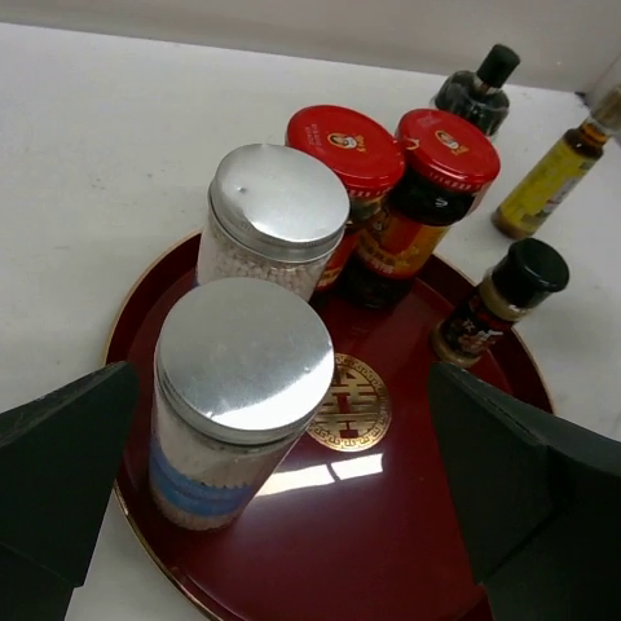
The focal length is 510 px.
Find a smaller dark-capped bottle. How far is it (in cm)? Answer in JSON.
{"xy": [533, 272], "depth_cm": 29.6}
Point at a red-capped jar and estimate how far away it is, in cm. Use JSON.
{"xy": [453, 162], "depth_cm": 28.3}
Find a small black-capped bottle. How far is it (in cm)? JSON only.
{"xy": [474, 96], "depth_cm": 39.7}
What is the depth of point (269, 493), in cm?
28.9
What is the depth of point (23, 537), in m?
0.09
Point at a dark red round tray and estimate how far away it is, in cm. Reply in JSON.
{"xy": [349, 537], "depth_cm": 28.8}
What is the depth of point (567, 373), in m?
0.41
